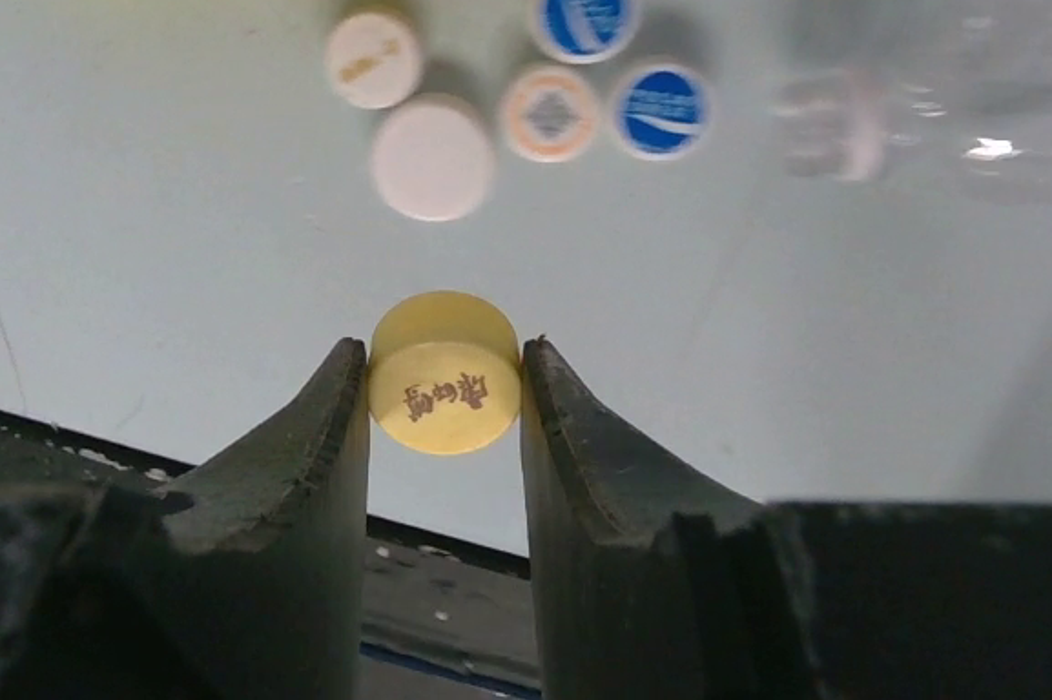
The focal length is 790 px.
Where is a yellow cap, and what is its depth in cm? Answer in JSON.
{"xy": [442, 345], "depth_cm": 13.5}
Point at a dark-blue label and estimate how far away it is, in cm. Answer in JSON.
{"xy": [587, 10], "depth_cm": 22.3}
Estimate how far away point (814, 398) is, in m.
0.274
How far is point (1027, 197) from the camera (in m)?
0.242
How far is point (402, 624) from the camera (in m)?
0.326
